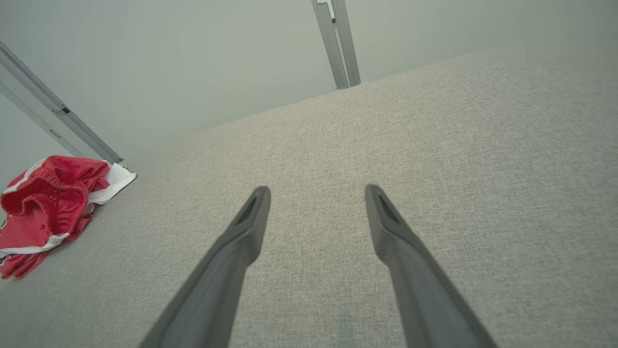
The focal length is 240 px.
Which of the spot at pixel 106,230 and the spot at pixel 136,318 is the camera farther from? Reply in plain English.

the spot at pixel 106,230

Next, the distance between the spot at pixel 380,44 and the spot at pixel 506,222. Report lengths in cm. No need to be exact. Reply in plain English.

About 61 cm apart.

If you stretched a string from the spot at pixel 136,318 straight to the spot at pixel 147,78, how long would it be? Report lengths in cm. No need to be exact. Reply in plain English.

approx 78 cm

